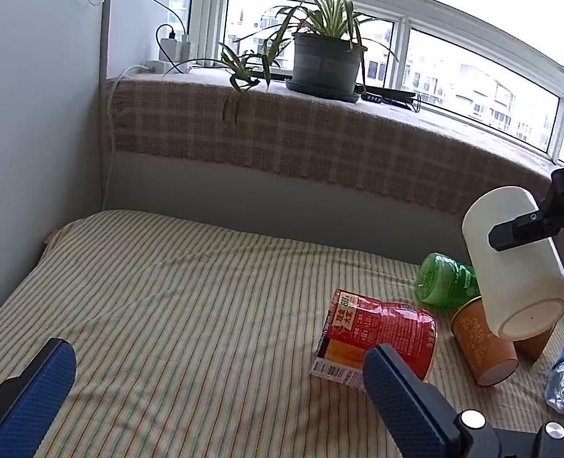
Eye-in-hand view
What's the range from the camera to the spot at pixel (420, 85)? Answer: around 1.18 m
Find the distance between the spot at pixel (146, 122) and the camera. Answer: around 0.52 m
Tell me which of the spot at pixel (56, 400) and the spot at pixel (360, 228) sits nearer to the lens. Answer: the spot at pixel (56, 400)
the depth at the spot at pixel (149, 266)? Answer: around 0.37 m
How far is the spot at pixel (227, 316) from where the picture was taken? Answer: around 0.34 m
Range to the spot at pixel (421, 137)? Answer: around 0.53 m
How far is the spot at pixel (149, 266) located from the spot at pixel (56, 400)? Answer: around 0.31 m
